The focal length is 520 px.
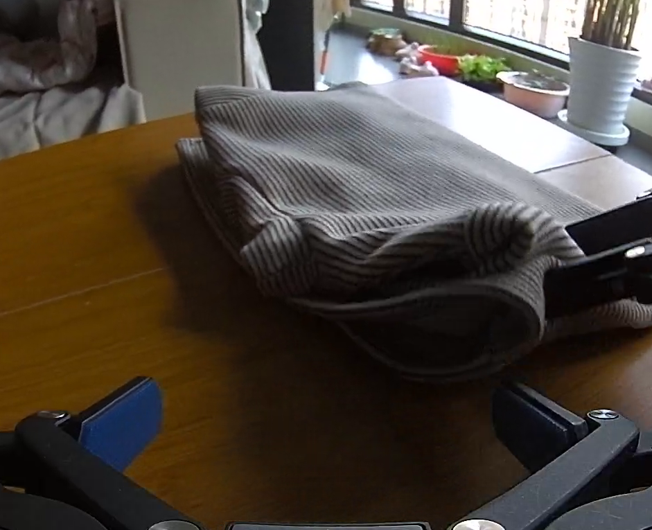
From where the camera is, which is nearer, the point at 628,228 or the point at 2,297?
the point at 628,228

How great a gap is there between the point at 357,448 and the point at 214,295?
4.53 inches

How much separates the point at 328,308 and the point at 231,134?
170 mm

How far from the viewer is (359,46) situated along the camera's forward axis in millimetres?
3455

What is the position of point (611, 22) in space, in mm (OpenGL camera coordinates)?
(1111, 936, -1626)

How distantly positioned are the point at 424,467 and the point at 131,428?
108 millimetres

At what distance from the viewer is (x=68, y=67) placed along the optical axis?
0.882m

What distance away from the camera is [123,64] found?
0.863m

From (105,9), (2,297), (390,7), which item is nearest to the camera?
(2,297)

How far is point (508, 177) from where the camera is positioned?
1.005ft

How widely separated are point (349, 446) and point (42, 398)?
5.28 inches

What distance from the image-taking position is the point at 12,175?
0.395 m

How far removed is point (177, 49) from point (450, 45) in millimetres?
2555

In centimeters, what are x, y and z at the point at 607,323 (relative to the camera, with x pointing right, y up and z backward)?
(13.3, -2.8, -21.8)

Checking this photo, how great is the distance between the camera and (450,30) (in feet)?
9.795

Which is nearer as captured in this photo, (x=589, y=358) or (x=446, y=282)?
(x=446, y=282)

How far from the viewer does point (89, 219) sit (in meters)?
0.326

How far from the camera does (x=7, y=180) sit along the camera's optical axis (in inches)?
15.29

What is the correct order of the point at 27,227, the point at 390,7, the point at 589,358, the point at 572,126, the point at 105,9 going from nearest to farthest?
the point at 589,358 < the point at 27,227 < the point at 105,9 < the point at 572,126 < the point at 390,7

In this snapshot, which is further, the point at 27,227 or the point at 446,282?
the point at 27,227

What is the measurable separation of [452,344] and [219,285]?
0.415 feet

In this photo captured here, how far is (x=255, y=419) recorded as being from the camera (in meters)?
0.195

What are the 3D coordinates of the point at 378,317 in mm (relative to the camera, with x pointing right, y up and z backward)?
(21, -21, -204)
